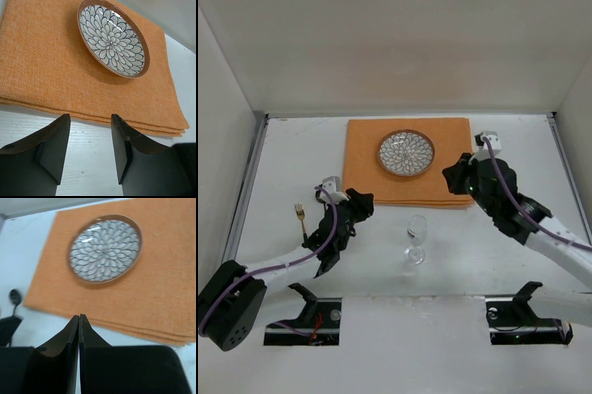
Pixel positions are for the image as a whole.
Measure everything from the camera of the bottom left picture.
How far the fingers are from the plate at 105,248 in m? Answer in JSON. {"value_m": 0.335}
